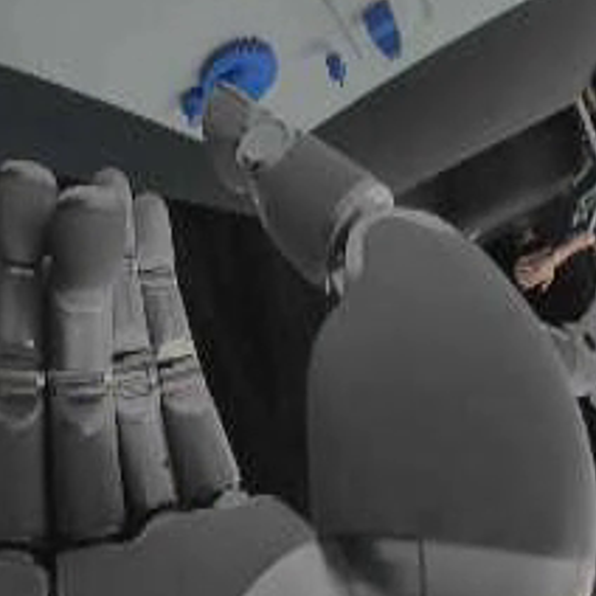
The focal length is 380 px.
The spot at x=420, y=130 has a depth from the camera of 512 millimetres.
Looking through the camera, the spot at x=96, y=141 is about 280 millimetres away.
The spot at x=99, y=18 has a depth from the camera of 176 millimetres.
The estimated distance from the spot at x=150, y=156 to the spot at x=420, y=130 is 374 millimetres.
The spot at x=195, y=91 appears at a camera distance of 261 millimetres.
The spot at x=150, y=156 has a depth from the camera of 337 millimetres.
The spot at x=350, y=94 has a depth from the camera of 363 millimetres.
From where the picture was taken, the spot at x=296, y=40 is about 261 millimetres away.
